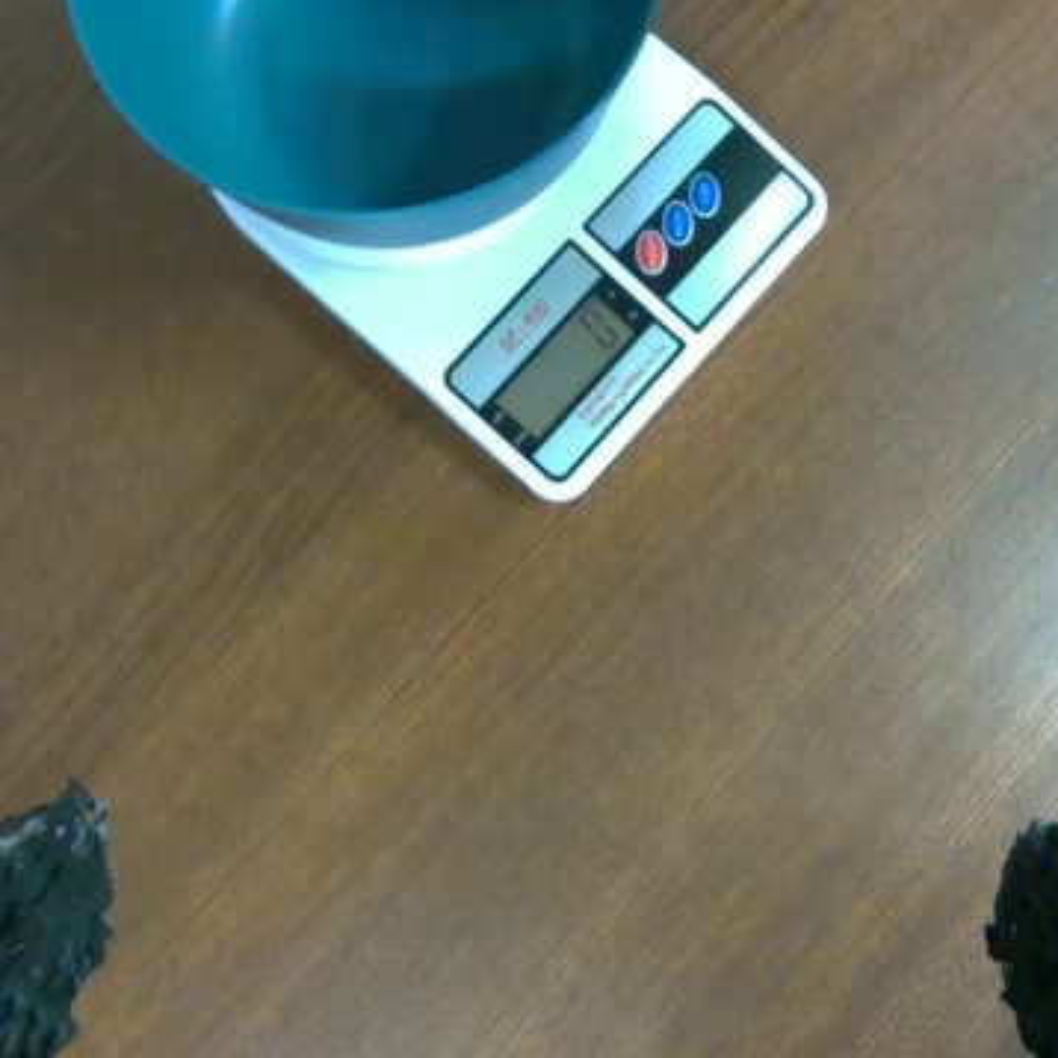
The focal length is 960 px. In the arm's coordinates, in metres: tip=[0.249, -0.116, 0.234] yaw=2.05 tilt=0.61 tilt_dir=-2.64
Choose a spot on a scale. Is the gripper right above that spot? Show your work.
Scale: pixel (598, 320)
Spot straight below the gripper: (577, 728)
Offset right in the image ≈ 0.008 m
Offset up in the image ≈ 0.141 m
Image right, in the arm's axes = (cos(yaw), sin(yaw)) = (cos(2.05), sin(2.05)) = (-0.461, 0.887)
Image up, in the arm's axes = (-sin(yaw), cos(yaw)) = (-0.887, -0.461)
Move = offset right × image right + offset up × image up = 0.008 × (-0.461, 0.887) + 0.141 × (-0.887, -0.461) = (-0.129, -0.058) m
Target = tip + move = (0.249, -0.116) + (-0.129, -0.058) = (0.120, -0.174) m
Length of the move = √((-0.129)² + (-0.058)²) = 0.141 m
Lined up (within 0.02 m)? 0.141 ≥ 0.02, so no
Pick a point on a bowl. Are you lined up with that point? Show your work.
Bowl: pixel (362, 101)
Spot straight below the gripper: (577, 728)
Offset right in the image ≈ -0.073 m
Offset up in the image ≈ 0.210 m
Image right, in the arm's axes = (cos(yaw), sin(yaw)) = (cos(2.05), sin(2.05)) = (-0.461, 0.887)
Image up, in the arm's axes = (-sin(yaw), cos(yaw)) = (-0.887, -0.461)
Move = offset right × image right + offset up × image up = -0.073 × (-0.461, 0.887) + 0.210 × (-0.887, -0.461) = (-0.153, -0.162) m
Target = tip + move = (0.249, -0.116) + (-0.153, -0.162) = (0.096, -0.278) m
Length of the move = √((-0.153)² + (-0.162)²) = 0.223 m
Lined up (within 0.02 m)? 0.223 ≥ 0.02, so no
